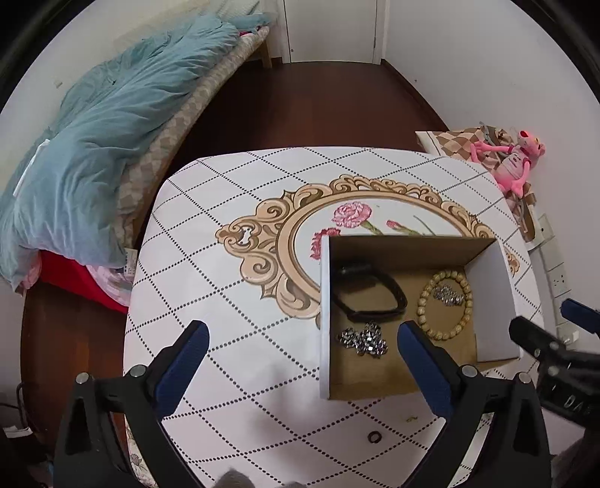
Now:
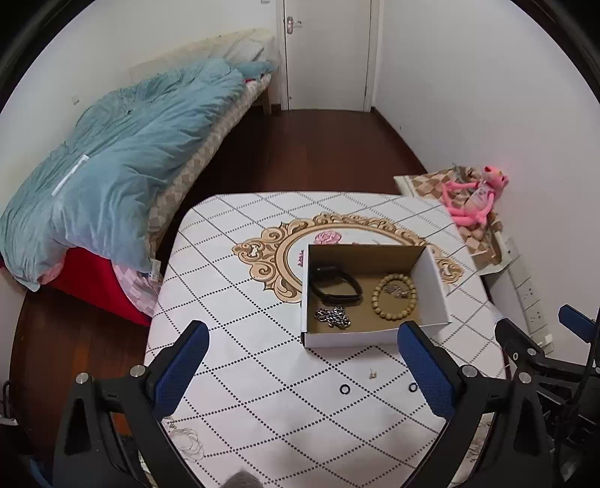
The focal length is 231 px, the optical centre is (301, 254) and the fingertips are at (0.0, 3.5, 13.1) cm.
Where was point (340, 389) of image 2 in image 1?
[368, 437]
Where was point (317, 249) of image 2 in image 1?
[346, 243]
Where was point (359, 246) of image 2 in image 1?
[406, 239]
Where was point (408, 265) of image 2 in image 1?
[464, 259]
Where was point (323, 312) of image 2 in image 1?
[350, 335]
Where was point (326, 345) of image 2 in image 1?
[354, 385]
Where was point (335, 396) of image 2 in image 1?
[362, 446]
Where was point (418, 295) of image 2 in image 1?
[473, 302]
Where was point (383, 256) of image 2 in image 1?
[435, 249]
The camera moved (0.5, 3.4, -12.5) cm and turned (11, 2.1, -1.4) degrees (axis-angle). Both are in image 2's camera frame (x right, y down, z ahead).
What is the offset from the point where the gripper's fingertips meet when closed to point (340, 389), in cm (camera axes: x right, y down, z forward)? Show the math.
Match in image 1: (368, 437)
Lens distortion: too large to triangulate
Estimated depth ~ 25.3 cm
Right of the camera ~ 5.0 cm
Down from the camera ~ 16.9 cm
Offset = (right, down, depth) - fingertips = (5.0, 16.9, 25.3) - (0.0, 3.5, 13.1) = (5.0, 13.4, 12.2) cm
Between the fingers? no
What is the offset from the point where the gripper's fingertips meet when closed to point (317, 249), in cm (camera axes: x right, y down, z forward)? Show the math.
Match in image 1: (346, 243)
Lens distortion: small
With the camera's turn undone = (346, 243) rotated by (-11, -2.1, 1.4) degrees = (337, 289)
Parallax in y = 289 - 249 = 40 px
Pixels from centre = 289 - 254 = 35 px
Depth = (focal length * move down - pixels from centre * move ahead) / parallax = (231 * 3.4 - 35 * (-12.5)) / 40 = (785.4 - (-437.5)) / 40 = 1222.9 / 40 = 30.6 cm
Right of the camera ~ 2.2 cm
Down from the camera ~ -0.8 cm
Offset = (right, down, depth) - fingertips = (2.2, -0.8, 30.6) - (0.0, 3.5, 13.1) = (2.2, -4.3, 17.5) cm
Between the fingers? no
